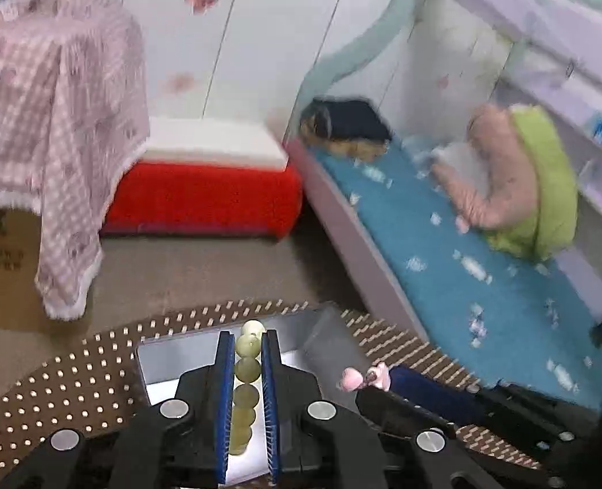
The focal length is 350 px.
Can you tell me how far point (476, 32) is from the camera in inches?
56.46

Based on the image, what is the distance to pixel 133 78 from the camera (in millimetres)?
938

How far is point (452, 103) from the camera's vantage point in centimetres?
171.3

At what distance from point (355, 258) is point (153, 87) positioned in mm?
978

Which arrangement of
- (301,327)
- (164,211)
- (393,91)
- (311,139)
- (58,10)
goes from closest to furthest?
1. (301,327)
2. (58,10)
3. (164,211)
4. (311,139)
5. (393,91)

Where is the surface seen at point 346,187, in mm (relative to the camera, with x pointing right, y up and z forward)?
(158, 193, 1200)

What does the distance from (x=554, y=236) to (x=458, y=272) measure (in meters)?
0.60

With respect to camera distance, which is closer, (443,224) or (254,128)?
(443,224)

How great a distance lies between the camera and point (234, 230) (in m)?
1.37

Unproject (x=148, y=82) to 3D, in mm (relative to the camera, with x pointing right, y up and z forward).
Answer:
(-560, 629, 1164)

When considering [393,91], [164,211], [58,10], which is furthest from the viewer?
[393,91]

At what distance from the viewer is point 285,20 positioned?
118.5cm

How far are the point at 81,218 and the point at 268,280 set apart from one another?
84.1 centimetres

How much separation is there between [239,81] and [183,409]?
1437mm

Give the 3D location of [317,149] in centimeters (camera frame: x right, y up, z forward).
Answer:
(7.2, 37.2, 136.3)

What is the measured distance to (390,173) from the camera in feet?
4.63

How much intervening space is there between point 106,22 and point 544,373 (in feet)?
5.07

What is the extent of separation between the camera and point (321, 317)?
260mm

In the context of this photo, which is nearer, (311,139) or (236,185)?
(236,185)

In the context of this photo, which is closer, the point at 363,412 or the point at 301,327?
the point at 363,412

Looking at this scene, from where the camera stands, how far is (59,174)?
1.604ft

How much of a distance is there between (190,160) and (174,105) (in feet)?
1.09

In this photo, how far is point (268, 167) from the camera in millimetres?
1265
